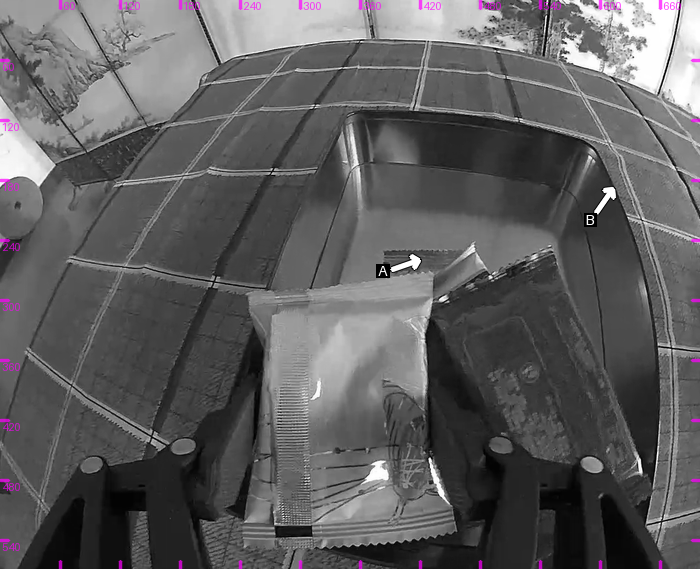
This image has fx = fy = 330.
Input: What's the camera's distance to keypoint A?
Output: 163 millimetres
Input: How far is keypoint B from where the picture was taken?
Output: 143 millimetres
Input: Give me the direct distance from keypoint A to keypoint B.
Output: 129 millimetres
